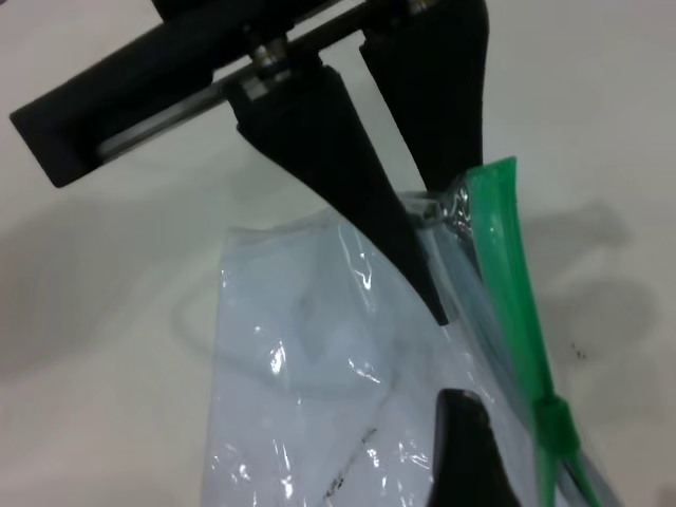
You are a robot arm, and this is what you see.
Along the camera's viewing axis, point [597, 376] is 265 millimetres out.
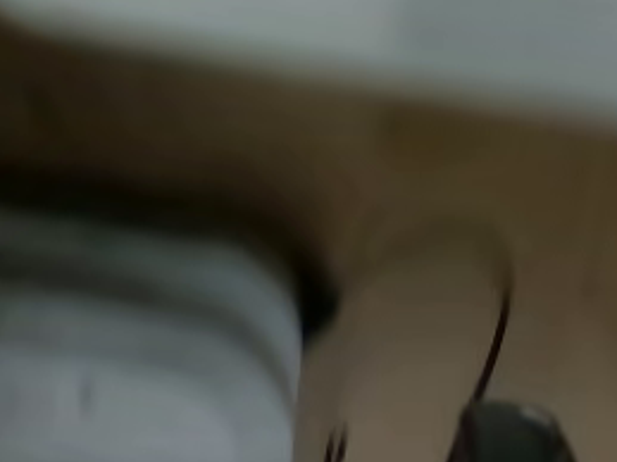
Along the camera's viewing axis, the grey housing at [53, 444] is 536 millimetres out.
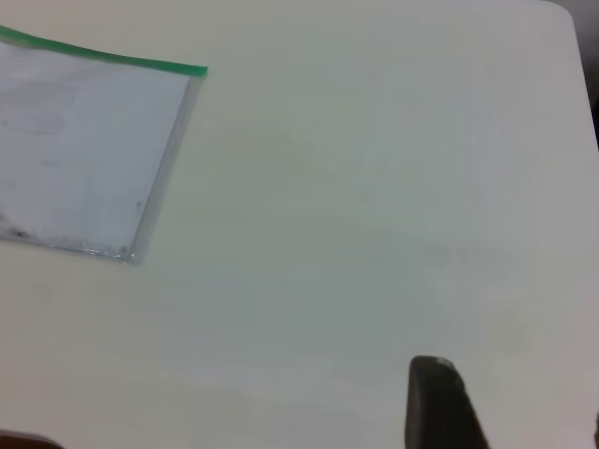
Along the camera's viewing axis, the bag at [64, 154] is 565 millimetres out.
